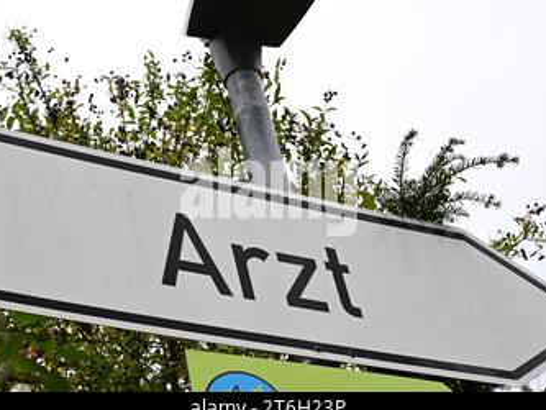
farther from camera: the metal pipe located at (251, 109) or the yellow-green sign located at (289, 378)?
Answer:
metal pipe
